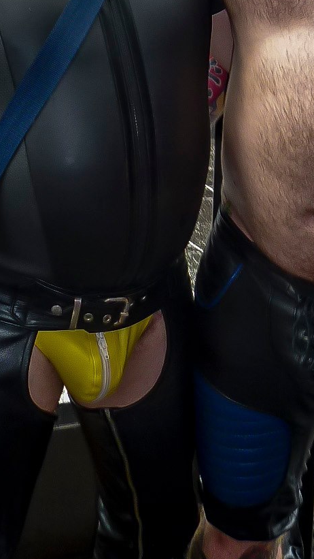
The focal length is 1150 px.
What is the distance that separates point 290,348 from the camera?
2263 millimetres

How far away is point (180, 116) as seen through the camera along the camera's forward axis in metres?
2.14

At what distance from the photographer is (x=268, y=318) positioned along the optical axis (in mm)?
2284

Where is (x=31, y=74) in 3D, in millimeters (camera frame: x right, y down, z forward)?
(-219, -354, 1994)

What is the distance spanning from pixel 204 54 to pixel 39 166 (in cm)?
42

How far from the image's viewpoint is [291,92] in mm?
2114

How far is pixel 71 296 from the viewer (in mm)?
2137

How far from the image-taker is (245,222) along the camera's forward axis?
2.34 meters

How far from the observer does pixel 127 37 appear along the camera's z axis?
2050mm

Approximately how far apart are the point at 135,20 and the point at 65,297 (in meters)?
0.52

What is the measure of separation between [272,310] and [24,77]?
0.67 meters

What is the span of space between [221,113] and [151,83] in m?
0.50

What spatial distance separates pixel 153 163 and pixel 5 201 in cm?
28

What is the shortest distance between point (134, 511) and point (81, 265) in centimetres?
60

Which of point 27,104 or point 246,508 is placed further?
point 246,508

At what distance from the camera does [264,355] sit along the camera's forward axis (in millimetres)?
2299

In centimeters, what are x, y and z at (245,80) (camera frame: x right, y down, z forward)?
(17, -39, 223)

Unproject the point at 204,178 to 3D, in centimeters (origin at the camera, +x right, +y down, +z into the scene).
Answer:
(9, -20, 230)

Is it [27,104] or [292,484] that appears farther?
[292,484]

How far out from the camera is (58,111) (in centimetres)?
202
